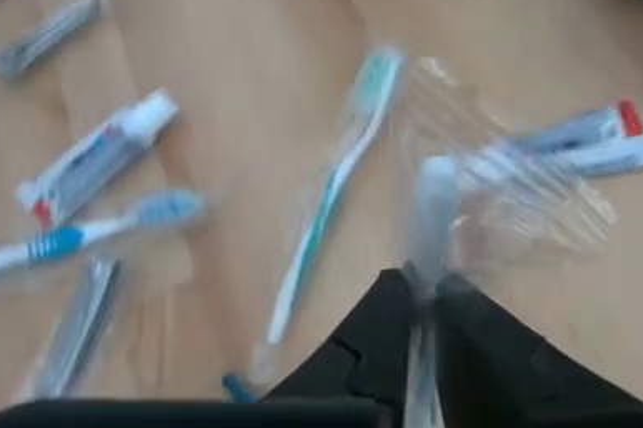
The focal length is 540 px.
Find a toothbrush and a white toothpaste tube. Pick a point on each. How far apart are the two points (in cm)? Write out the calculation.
Toothbrush: pixel (169, 207), depth ≈ 27.7 cm
White toothpaste tube: pixel (60, 190), depth ≈ 29.9 cm
Gap across the image ≈ 6.9 cm
Depth gap = 29.9 - 27.7 = 2.2 cm
Total distance = √(gap across the image² + depth gap²) = √(6.9² + 2.2²) = 7.2 cm
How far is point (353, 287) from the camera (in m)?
0.263
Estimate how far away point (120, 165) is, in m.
0.300
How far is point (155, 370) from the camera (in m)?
0.266
